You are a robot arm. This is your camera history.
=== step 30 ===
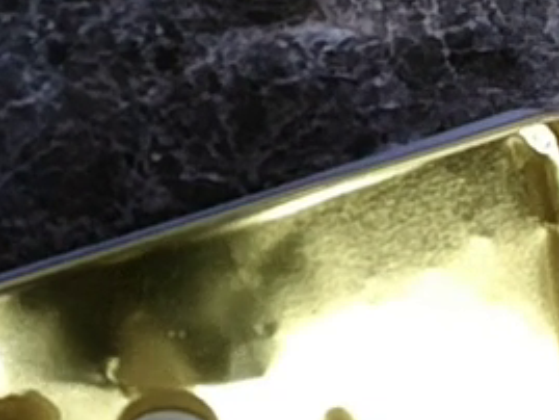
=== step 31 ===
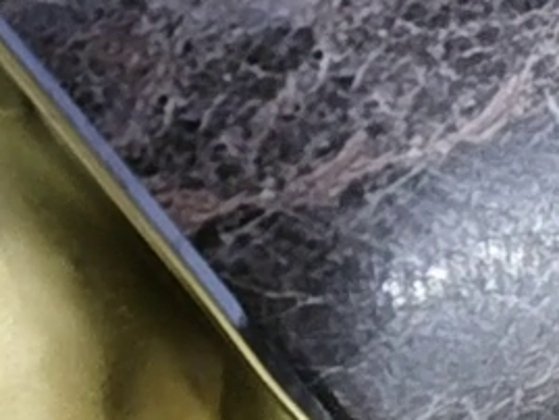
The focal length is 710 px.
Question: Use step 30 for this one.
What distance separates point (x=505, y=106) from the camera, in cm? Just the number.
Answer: 11.4

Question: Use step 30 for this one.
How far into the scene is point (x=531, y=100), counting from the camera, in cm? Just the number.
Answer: 11.4

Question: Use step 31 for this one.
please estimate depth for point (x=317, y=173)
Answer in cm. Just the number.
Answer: 9.1

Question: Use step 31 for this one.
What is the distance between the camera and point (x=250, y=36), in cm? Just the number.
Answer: 8.4

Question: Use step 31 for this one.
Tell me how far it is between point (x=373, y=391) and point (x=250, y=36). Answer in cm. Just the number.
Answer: 5.6

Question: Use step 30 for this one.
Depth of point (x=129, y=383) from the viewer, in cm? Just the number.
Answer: 11.6

